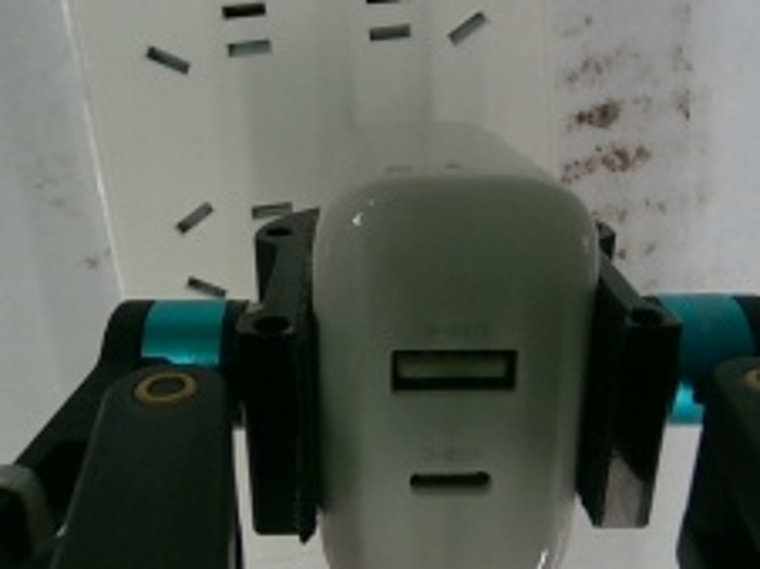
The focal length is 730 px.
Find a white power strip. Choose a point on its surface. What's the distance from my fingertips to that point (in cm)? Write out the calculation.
Where the fingertips would meet: at (413, 314), depth ≈ 11.2 cm
White power strip: at (311, 5), depth ≈ 12.8 cm
Ahead = object depth - fingertip depth = 12.8 - 11.2 = 1.6 cm
Right of the fingertips ≈ -1.7 cm
Down from the fingertips ≈ -5.3 cm
Distance = √(ahead² + right² + down²) = √(1.6² + (-1.7)² + (-5.3)²) = 5.8 cm
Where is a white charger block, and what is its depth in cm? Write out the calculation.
Position in the image: (459, 244)
Opposite edges: (321, 360), (583, 360)
Span in pixels = 583 - 321 = 262 px
True span ≈ 3.1 cm
Distance from the camera = focal length × true span / span in pixels = 730 × 3.1 / 262 = 8.6 cm
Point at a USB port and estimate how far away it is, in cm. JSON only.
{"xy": [422, 368], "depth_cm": 8.4}
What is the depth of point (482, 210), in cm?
8.0
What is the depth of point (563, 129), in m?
0.168
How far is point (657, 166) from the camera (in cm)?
17.3
